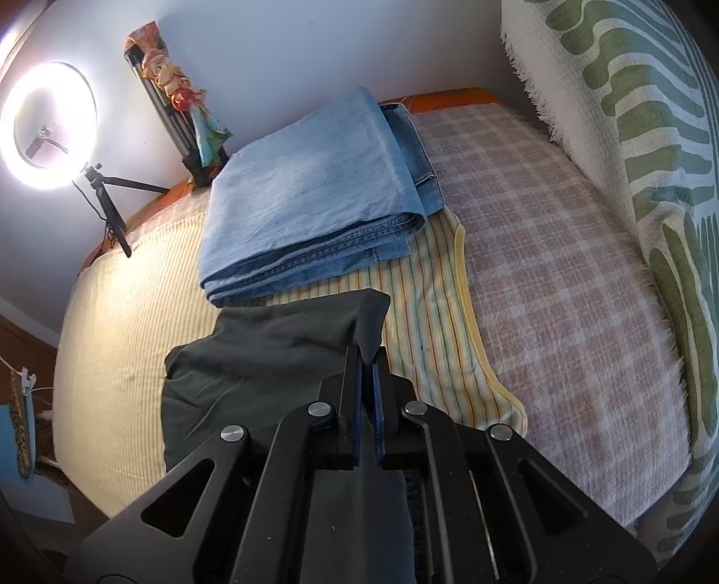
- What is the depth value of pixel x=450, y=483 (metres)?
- Pixel x=450, y=483 sits about 0.046 m away.
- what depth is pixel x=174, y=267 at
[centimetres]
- Its depth is about 32.2 cm.
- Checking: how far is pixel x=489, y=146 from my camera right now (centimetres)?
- 28.8 cm, roughly.
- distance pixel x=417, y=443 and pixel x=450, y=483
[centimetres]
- Roughly 1.8 cm.
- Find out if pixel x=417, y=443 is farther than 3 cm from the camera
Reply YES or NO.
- YES
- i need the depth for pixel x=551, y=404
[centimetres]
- I'd estimate 15.4 cm.
